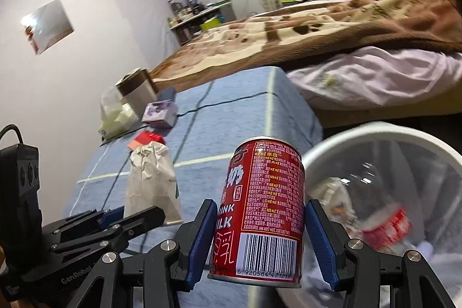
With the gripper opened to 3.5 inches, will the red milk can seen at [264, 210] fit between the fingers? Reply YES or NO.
YES
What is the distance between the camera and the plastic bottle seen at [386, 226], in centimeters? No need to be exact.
I'd say 19 centimeters.
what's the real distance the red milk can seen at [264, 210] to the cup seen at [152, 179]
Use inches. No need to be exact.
Approximately 5 inches.
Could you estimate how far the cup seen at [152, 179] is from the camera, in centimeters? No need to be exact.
Maybe 17 centimeters.
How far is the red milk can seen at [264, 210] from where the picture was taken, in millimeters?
Somewhere near 97 millimeters.
